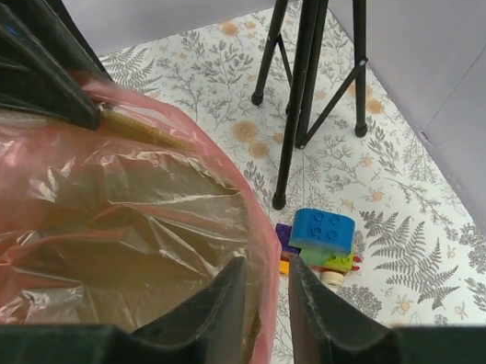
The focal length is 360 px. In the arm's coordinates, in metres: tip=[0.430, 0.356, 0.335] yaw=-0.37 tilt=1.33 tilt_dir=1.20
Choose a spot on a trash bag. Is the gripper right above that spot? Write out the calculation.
Trash bag: at (105, 225)
Going straight down, the gripper lands at: (266, 269)
Offset right in the image ≈ -0.078 m
Offset up in the image ≈ 0.023 m
Image right, in the arm's axes = (cos(yaw), sin(yaw)) = (cos(-0.37), sin(-0.37)) = (0.932, -0.362)
Image up, in the arm's axes = (-sin(yaw), cos(yaw)) = (0.362, 0.932)
Move = offset right × image right + offset up × image up = -0.078 × (0.932, -0.362) + 0.023 × (0.362, 0.932) = (-0.064, 0.050) m
Goal = tip + move = (0.430, 0.356) + (-0.064, 0.050) = (0.366, 0.406) m
Distance to move = √((-0.064)² + 0.050²) = 0.081 m
Lined up (within 0.02 m)? 0.081 ≥ 0.02, so no
